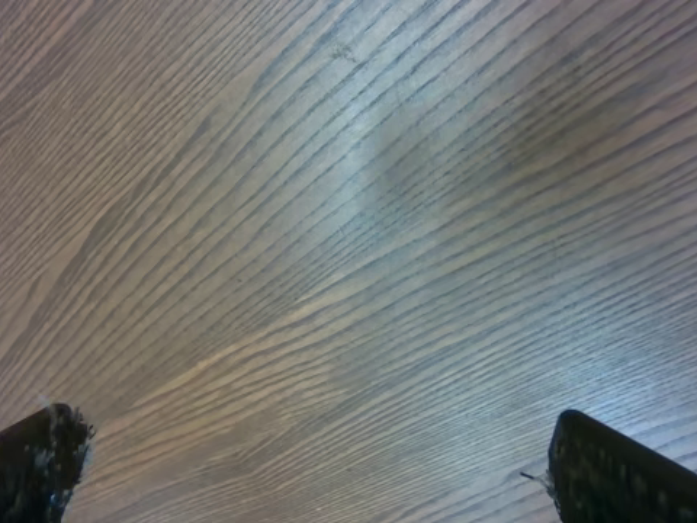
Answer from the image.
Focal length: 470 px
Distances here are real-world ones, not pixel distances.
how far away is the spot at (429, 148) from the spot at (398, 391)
About 15.1 cm.
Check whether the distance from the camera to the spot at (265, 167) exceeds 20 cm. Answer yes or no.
Yes
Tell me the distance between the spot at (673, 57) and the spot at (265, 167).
approx 20.3 cm
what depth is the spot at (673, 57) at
It's 21.3 cm away.
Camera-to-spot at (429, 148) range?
Around 24.8 cm.
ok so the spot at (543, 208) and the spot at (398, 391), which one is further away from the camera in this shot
My answer is the spot at (398, 391).
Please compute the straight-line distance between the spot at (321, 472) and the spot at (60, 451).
They're about 28.3 cm apart.
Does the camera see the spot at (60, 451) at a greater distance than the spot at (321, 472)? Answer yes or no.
No
